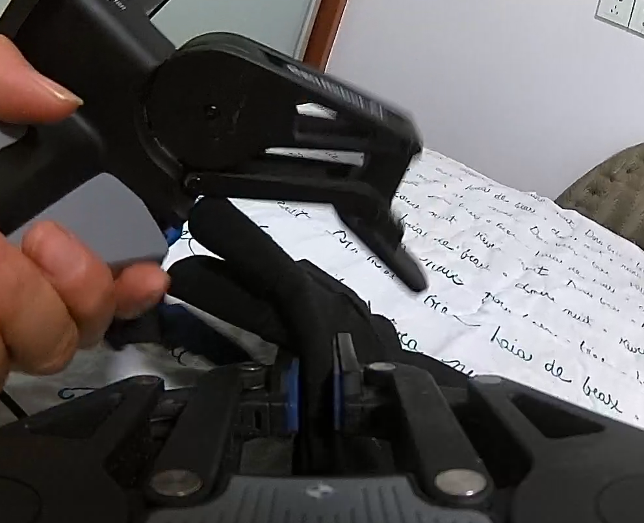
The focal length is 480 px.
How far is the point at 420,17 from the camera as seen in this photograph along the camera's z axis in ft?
3.746

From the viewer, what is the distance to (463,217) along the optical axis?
0.587 meters

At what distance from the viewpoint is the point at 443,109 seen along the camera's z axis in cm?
117.0

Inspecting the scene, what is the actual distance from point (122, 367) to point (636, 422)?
0.352 m

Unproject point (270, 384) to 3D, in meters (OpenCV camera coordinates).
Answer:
(-0.011, 0.027, 0.104)

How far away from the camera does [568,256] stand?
1.897ft

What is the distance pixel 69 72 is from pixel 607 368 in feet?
1.404

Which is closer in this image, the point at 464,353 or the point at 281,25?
the point at 464,353

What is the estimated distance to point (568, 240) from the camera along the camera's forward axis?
24.61 inches

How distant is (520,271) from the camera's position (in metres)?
0.496

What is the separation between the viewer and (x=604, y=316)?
17.77 inches

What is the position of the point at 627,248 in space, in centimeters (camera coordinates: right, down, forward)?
(50.0, -1.5, 68.2)

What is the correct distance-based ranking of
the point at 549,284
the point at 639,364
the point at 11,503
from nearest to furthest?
the point at 11,503
the point at 639,364
the point at 549,284

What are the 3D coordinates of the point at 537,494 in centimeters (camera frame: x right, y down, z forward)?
(2.7, 3.0, 5.3)

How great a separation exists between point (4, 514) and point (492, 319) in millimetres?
383

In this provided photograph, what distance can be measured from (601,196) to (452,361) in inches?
34.93

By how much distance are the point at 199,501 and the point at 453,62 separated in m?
1.247

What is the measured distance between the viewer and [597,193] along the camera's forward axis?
3.211 ft

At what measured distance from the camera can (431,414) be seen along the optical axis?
0.078 metres

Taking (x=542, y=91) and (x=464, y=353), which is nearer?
(x=464, y=353)

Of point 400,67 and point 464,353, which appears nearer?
point 464,353

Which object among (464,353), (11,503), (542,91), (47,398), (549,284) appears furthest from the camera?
(542,91)

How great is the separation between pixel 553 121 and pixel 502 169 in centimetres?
17.9
